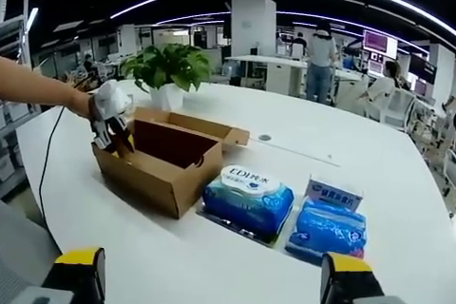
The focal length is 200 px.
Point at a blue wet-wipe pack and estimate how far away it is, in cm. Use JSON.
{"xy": [249, 199], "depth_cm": 31.1}
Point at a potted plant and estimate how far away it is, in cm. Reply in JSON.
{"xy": [171, 67], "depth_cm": 71.1}
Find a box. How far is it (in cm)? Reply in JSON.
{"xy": [176, 160], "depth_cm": 50.6}
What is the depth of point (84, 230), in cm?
31.9
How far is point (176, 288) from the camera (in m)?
0.242
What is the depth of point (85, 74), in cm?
461.3
